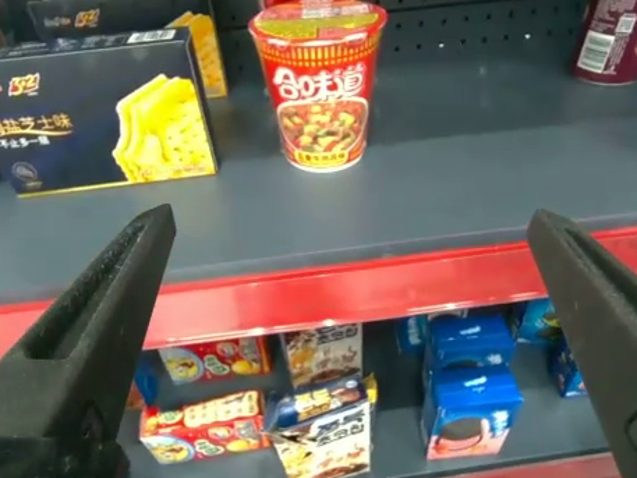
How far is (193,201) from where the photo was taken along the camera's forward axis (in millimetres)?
338

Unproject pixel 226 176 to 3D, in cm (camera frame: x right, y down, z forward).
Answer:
(-7.3, -4.9, 36.1)

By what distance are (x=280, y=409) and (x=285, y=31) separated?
378 mm

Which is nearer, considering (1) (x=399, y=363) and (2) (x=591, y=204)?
(2) (x=591, y=204)

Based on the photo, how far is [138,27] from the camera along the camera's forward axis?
16.11 inches

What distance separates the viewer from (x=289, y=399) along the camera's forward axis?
0.50m

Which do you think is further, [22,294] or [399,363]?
[399,363]

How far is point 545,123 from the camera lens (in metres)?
0.40

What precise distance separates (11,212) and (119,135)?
0.10 metres

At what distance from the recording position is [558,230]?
4.26 inches

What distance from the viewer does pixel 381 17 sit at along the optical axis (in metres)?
0.31

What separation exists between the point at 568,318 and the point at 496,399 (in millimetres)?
474

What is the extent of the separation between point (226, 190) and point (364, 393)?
28.4 cm

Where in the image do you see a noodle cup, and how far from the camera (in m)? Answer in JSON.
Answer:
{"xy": [318, 82], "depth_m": 0.301}

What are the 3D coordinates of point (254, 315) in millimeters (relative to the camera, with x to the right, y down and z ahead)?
(-42, 50, 292)

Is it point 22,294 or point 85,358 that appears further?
point 22,294

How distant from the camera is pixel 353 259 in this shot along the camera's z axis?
11.68 inches

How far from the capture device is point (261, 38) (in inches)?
11.43
